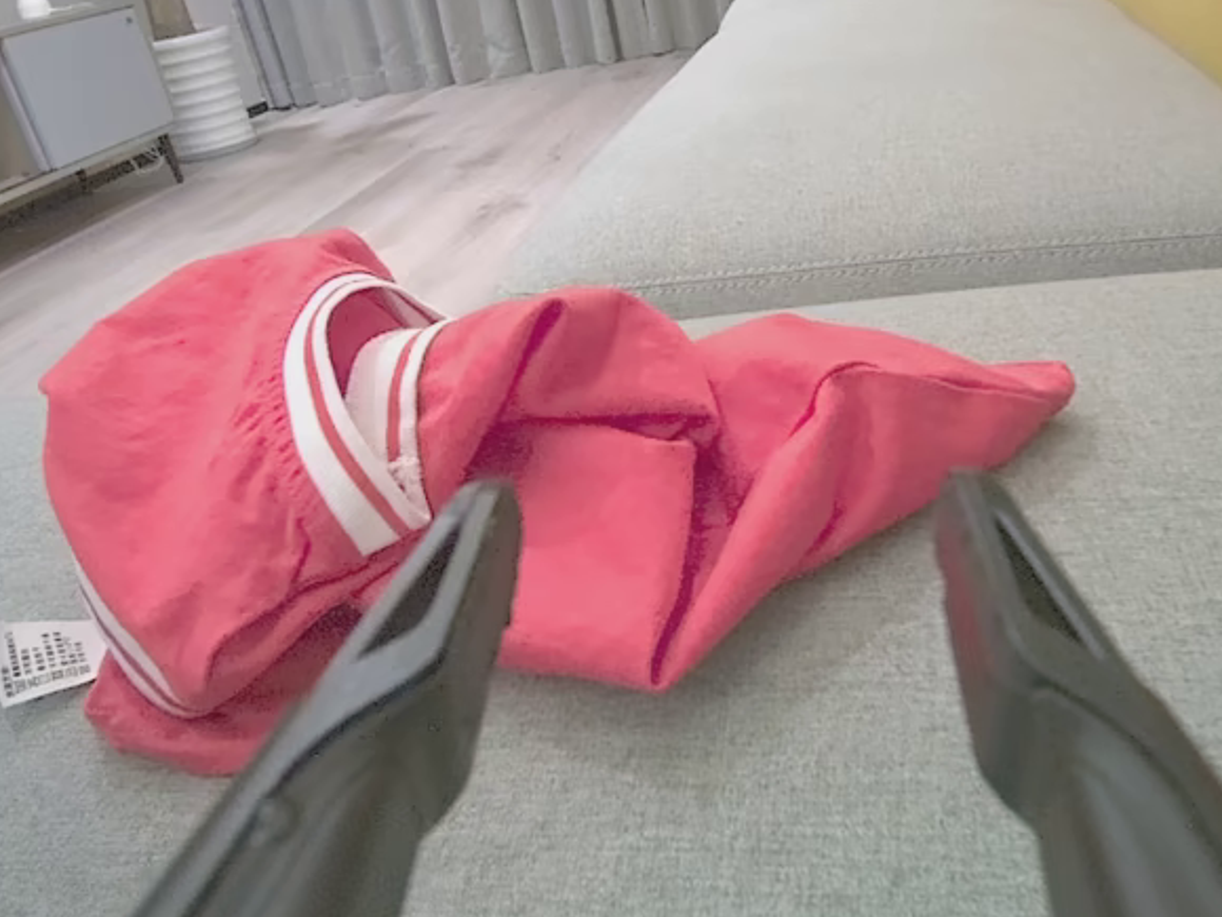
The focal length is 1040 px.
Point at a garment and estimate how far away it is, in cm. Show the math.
Position in the image: (277, 410)
Edges: (71, 541), (983, 366)
Apparent size = sqrt((983 - 71)**2 + (541 - 366)**2) = 929 px
Physical size ~ 23.8 cm
Depth = focal length * physical size / apparent size = 1040 * 23.8 / 929 = 26.6 cm
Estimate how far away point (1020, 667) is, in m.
0.082
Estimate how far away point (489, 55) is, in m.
3.746
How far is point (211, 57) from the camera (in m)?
3.137
